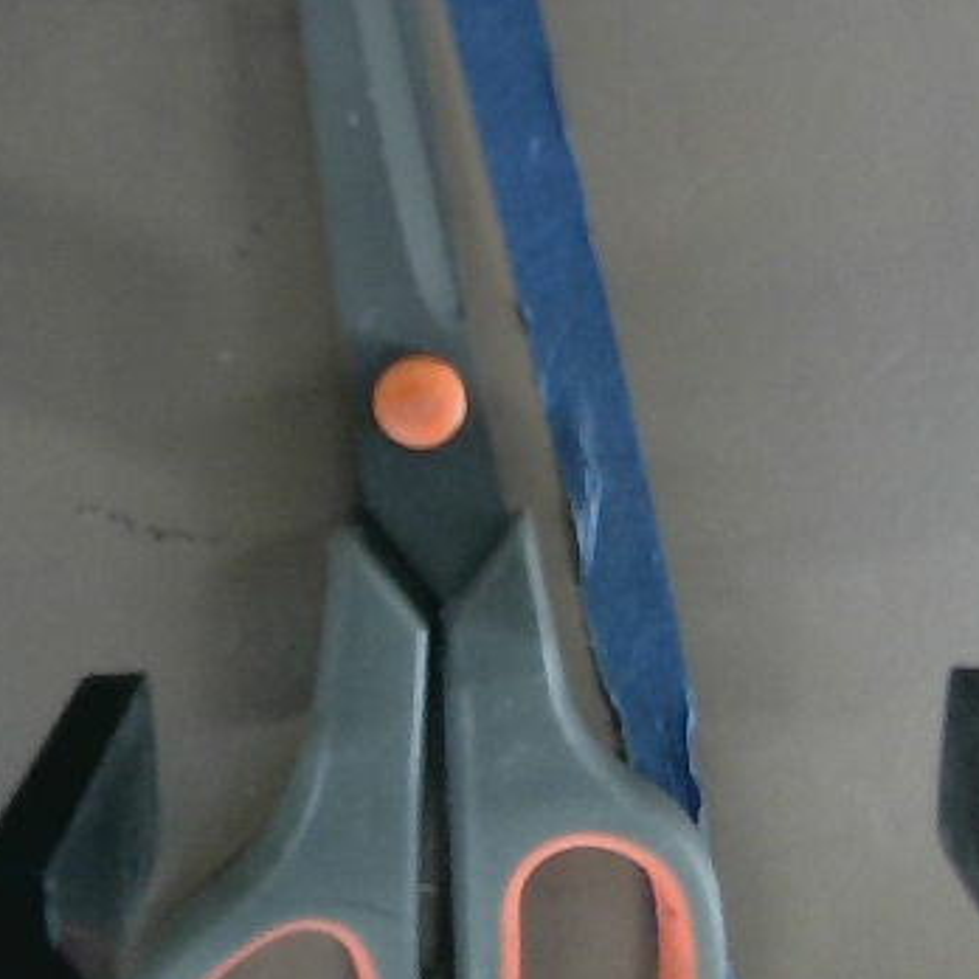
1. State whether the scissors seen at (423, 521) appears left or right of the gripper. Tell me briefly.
The scissors seen at (423, 521)? left.
